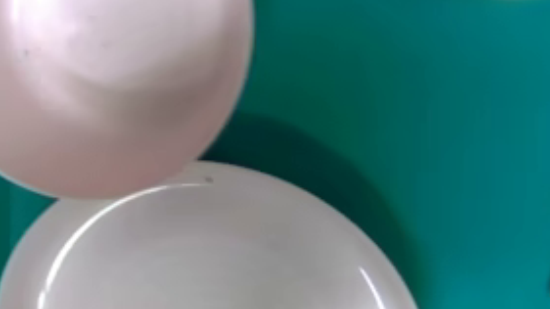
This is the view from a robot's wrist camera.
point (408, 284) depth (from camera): 25.8 cm
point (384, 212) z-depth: 25.3 cm
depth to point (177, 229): 26.1 cm
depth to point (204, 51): 24.1 cm
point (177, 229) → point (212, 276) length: 2.5 cm
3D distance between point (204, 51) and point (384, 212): 9.3 cm
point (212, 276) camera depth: 26.5 cm
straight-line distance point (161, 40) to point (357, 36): 7.3 cm
